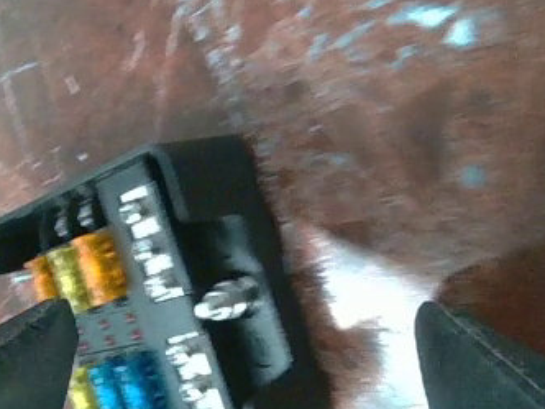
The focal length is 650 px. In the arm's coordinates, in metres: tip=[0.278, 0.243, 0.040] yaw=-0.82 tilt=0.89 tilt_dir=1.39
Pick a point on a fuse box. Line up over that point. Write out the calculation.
Fuse box: at (199, 385)
Spot straight below the gripper: (268, 294)
Error right in the picture ≈ -0.013 m
Error up in the picture ≈ -0.022 m
Picture right, in the arm's axes = (cos(yaw), sin(yaw)) = (cos(-0.82), sin(-0.82)) = (0.682, -0.731)
Picture up, in the arm's axes = (-sin(yaw), cos(yaw)) = (0.731, 0.682)
Move = error right × picture right + error up × picture up = -0.013 × (0.682, -0.731) + (-0.022) × (0.731, 0.682) = (-0.025, -0.006) m
Goal = tip + move = (0.278, 0.243) + (-0.025, -0.006) = (0.253, 0.237) m
Length of the move = √((-0.025)² + (-0.006)²) = 0.026 m
Lined up before moving (within 0.02 m)? 0.026 ≥ 0.02, so no
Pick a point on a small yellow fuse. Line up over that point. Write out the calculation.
Small yellow fuse: at (82, 393)
Spot straight below the gripper: (268, 294)
Error right in the picture ≈ -0.054 m
Error up in the picture ≈ -0.034 m
Picture right, in the arm's axes = (cos(yaw), sin(yaw)) = (cos(-0.82), sin(-0.82)) = (0.682, -0.731)
Picture up, in the arm's axes = (-sin(yaw), cos(yaw)) = (0.731, 0.682)
Move = error right × picture right + error up × picture up = -0.054 × (0.682, -0.731) + (-0.034) × (0.731, 0.682) = (-0.062, 0.016) m
Goal = tip + move = (0.278, 0.243) + (-0.062, 0.016) = (0.216, 0.259) m
Length of the move = √((-0.062)² + 0.016²) = 0.064 m
Lined up before moving (within 0.02 m)? 0.064 ≥ 0.02, so no
